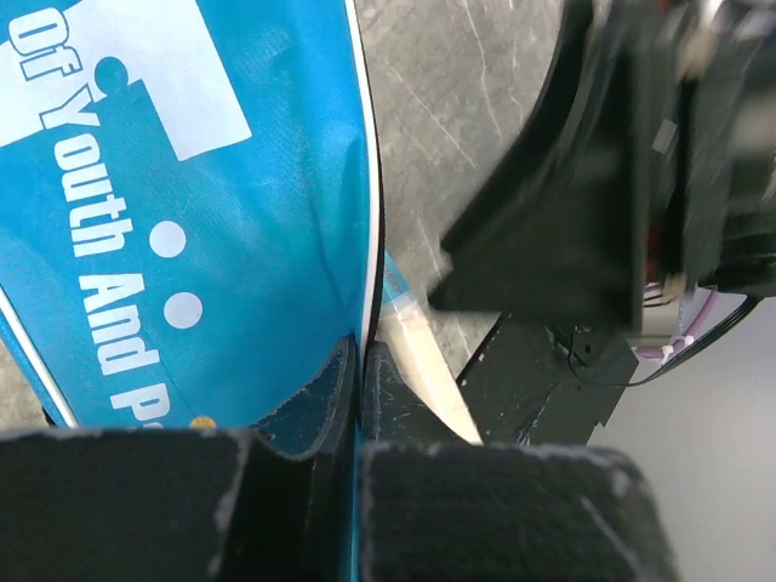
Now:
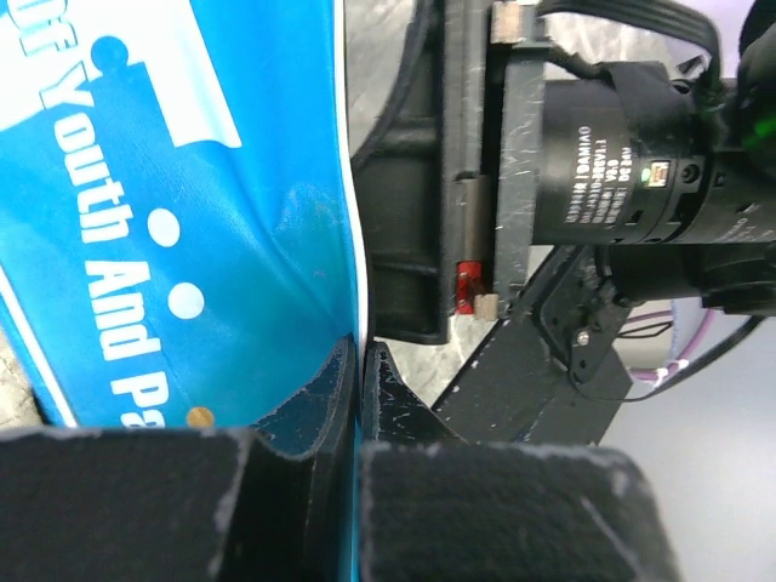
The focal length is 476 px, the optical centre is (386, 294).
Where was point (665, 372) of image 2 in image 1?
[670, 350]
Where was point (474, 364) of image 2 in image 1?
[481, 357]
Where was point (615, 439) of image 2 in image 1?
[621, 419]
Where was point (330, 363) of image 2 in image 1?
on the gripper
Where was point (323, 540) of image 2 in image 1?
on the gripper
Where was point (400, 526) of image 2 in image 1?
on the gripper
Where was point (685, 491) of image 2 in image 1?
[692, 464]
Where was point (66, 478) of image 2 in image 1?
on the gripper
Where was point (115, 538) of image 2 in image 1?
on the gripper
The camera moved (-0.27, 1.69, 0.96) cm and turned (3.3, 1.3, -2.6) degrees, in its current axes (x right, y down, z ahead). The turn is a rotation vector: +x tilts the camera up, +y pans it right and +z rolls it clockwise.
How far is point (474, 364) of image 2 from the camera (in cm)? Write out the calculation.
Match in image 1: (481, 357)
Lens distortion: small
Corrected for the turn = (481, 357) rotated by (-3.3, -1.3, 2.6) degrees = (467, 389)
Parallax in y = 389 - 364 = 25 px
Pixels from centre = 389 - 294 = 95 px
Depth = (focal length · move down - pixels from centre · move ahead) / parallax = (476 · 1.69 - 95 · 0.96) / 25 = (804.44 - 91.2) / 25 = 713.24 / 25 = 28.5 cm
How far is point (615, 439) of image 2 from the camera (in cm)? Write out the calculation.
Match in image 1: (621, 419)
Lens distortion: small
Corrected for the turn = (621, 419) rotated by (-3.3, -1.3, 2.6) degrees = (605, 458)
Parallax in y = 458 - 439 = 19 px
Pixels from centre = 458 - 294 = 164 px
Depth = (focal length · move down - pixels from centre · move ahead) / parallax = (476 · 1.69 - 164 · 0.96) / 19 = (804.44 - 157.44) / 19 = 647 / 19 = 34.1 cm
